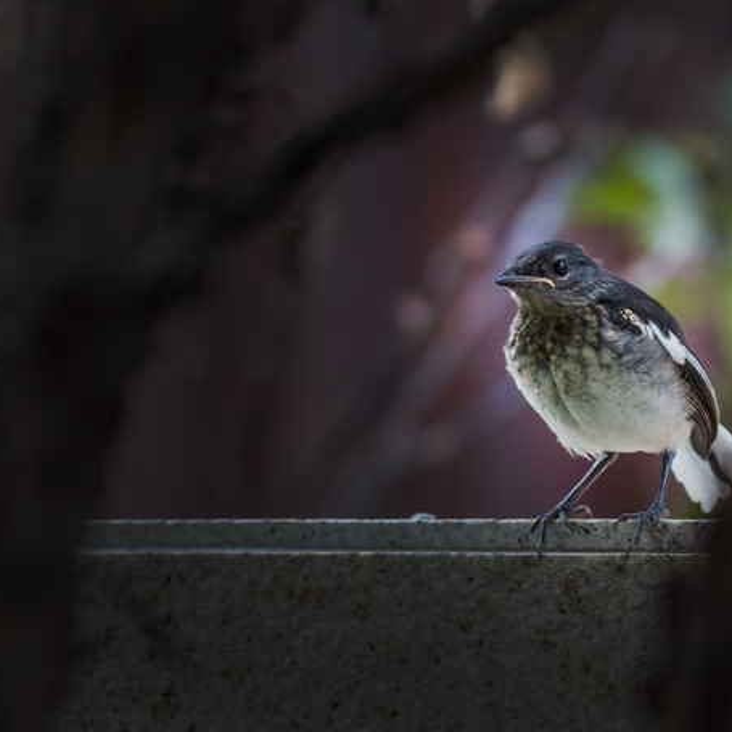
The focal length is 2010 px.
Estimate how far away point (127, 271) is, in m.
0.440
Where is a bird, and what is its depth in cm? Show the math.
Position in the image: (615, 382)
Endpoints: (522, 253), (705, 510)
Size in the image = sqrt((705 - 522)^2 + (510 - 253)^2) = 315 px
True size ≈ 12.5 cm
Depth = focal length * true size / size in the image = 2010 * 12.5 / 315 = 79.8 cm
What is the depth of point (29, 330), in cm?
43.7
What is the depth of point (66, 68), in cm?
44.9
